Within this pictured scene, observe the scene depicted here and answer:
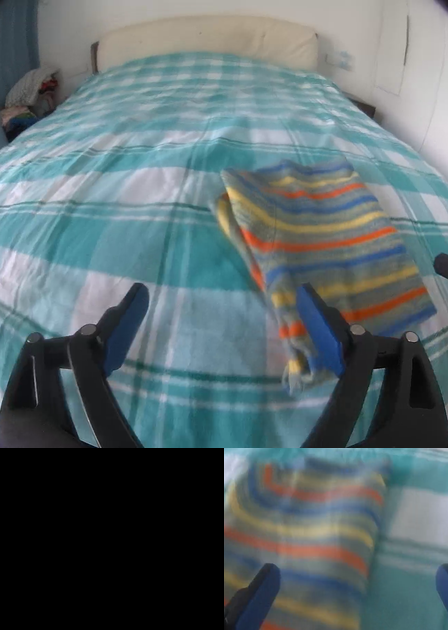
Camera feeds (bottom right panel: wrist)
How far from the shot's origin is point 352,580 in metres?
0.161

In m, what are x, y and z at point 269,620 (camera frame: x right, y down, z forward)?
(-0.053, 0.066, 0.157)

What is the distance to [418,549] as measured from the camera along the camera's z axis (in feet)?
0.576

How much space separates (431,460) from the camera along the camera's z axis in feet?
0.803

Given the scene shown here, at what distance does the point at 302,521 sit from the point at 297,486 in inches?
1.95

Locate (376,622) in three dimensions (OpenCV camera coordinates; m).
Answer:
(0.028, 0.063, 0.149)

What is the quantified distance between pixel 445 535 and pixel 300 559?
132 mm

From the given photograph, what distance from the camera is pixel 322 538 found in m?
0.193

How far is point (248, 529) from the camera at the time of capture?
0.683 ft

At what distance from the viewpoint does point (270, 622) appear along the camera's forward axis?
0.510 feet

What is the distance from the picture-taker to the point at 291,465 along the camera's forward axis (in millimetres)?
275

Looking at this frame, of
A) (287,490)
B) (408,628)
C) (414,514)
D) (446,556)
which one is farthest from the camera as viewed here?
(287,490)

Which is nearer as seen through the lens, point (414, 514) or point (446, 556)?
point (446, 556)

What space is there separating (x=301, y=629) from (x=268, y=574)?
70mm

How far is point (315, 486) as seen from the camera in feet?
0.783

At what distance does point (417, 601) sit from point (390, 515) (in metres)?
0.089

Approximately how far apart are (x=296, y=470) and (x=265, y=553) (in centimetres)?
12.1

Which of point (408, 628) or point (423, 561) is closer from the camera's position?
point (408, 628)

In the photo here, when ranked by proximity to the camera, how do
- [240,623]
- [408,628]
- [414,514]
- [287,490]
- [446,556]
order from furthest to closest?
[287,490] > [414,514] > [446,556] > [408,628] > [240,623]

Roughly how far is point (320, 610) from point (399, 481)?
162mm

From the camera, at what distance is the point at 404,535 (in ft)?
0.610

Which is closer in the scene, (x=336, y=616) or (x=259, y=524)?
(x=336, y=616)

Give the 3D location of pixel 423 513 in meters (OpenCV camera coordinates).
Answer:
(0.086, -0.023, 0.196)
